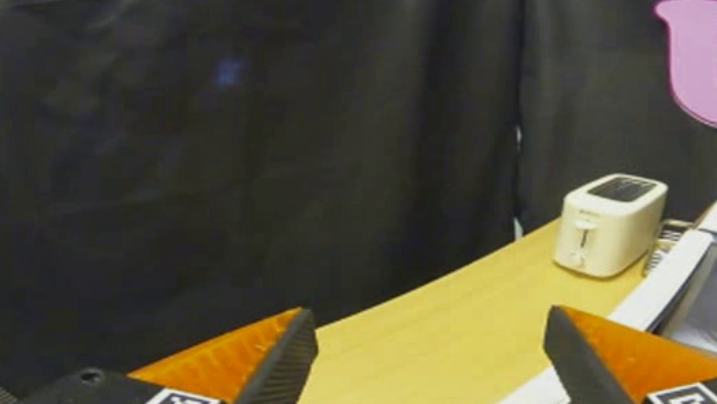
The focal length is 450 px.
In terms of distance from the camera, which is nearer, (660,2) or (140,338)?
(660,2)

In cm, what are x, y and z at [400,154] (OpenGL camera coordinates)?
(8.0, 10.4, -83.2)

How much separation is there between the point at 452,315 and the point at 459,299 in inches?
1.85

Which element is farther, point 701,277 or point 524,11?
point 524,11

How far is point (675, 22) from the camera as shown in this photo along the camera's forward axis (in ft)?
1.837

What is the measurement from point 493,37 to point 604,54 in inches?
9.31

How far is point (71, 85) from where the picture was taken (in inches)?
21.68

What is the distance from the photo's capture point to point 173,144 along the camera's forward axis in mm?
656

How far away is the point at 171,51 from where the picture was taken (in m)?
0.608

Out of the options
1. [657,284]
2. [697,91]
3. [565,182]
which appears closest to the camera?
[657,284]

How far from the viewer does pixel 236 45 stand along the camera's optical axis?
0.649 metres

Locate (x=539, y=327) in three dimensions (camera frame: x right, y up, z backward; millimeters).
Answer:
(251, -214, -568)

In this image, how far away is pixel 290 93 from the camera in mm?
715

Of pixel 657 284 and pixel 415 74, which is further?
pixel 415 74

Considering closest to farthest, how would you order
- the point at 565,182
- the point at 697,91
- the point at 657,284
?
1. the point at 657,284
2. the point at 697,91
3. the point at 565,182

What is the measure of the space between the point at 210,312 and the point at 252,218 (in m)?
0.228

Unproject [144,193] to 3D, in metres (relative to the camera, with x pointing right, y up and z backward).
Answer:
(-0.354, 0.005, -0.658)

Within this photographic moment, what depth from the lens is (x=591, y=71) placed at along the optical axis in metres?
0.745

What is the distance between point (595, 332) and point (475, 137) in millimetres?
819

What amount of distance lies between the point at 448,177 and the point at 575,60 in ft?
1.283

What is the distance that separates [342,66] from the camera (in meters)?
0.736

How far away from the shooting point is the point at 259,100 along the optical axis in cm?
69.6

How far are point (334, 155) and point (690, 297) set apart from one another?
61.9 centimetres
